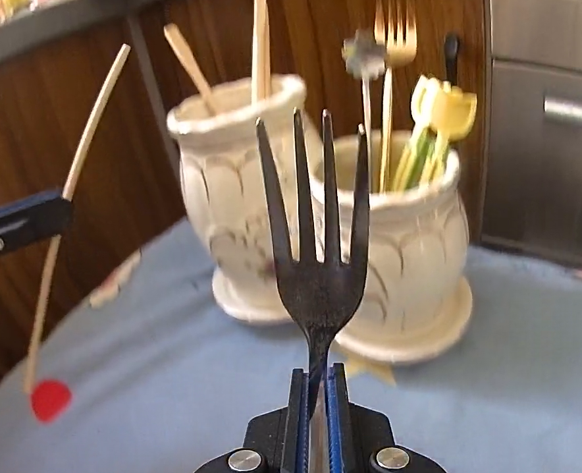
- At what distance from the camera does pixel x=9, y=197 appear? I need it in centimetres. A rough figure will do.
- About 42 centimetres.
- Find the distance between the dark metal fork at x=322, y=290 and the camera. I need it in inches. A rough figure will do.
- That's 5 inches.
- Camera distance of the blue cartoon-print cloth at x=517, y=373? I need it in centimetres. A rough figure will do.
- Depth: 20 centimetres.
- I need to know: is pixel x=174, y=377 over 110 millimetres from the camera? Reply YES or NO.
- YES
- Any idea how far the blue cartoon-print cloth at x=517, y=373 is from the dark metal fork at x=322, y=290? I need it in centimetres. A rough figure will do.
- ~16 centimetres
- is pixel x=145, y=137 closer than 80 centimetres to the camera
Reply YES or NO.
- YES
